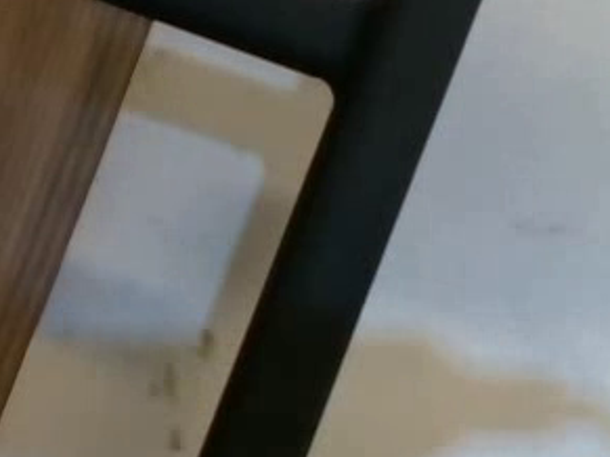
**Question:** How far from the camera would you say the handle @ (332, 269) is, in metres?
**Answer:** 0.171

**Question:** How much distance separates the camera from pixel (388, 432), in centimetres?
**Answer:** 25.3

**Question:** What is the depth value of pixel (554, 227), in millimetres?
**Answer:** 260

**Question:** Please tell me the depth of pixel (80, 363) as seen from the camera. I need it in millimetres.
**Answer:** 256

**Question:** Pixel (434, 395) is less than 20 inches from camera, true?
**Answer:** yes

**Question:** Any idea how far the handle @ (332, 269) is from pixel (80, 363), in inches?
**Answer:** 4.0

